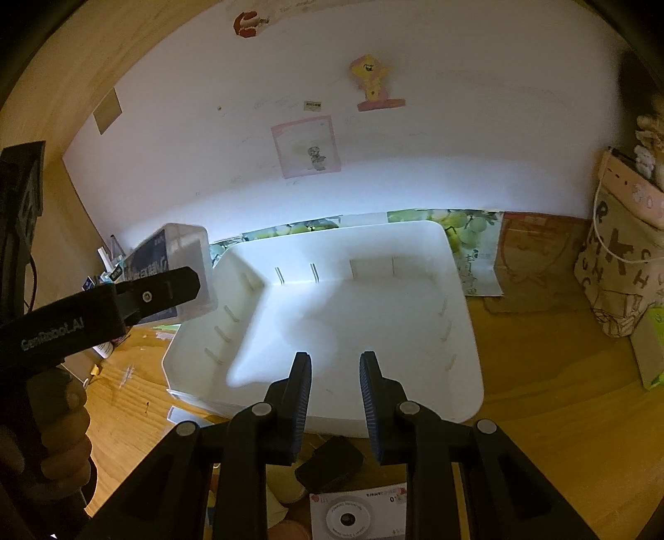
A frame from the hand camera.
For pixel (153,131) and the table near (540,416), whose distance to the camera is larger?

Pixel (153,131).

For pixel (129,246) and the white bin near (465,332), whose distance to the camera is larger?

Pixel (129,246).

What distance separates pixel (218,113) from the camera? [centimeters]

23.2 centimeters.

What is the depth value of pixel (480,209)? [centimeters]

27.5 centimeters.

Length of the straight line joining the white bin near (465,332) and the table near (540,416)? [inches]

5.7 inches.

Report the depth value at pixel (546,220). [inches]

10.1 inches.

